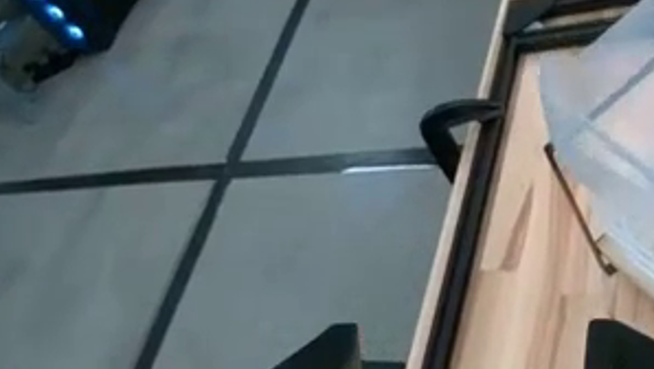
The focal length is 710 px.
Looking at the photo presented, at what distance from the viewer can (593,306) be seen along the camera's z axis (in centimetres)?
61.5

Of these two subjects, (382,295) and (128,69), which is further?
(128,69)

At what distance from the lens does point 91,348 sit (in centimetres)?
234.3

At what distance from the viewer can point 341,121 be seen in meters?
2.385

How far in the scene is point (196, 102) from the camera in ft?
9.599

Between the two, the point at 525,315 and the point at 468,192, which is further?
the point at 468,192

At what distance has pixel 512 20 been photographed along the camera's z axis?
87.4cm

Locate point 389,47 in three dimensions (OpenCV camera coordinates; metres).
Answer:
(0.225, -0.475, 2.506)

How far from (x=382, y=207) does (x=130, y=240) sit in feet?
3.318

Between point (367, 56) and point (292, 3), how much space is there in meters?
0.631

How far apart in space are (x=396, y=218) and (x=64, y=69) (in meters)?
2.374

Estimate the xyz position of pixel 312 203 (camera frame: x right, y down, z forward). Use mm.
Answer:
(-37, 60, 2217)

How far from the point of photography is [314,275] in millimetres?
2023

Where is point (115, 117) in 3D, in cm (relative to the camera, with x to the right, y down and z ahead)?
(-89.2, -28.0, 318.0)

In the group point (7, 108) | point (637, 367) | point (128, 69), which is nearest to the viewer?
point (637, 367)

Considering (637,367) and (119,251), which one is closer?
(637,367)

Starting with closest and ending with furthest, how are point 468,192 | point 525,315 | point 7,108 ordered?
point 525,315
point 468,192
point 7,108

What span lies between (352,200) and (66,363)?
1072mm

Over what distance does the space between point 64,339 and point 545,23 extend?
207.1cm

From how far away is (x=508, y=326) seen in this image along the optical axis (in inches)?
25.50

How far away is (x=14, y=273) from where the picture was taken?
2.836 metres

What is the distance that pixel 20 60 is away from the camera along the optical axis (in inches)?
150.87

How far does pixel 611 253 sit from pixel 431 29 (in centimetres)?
195.1
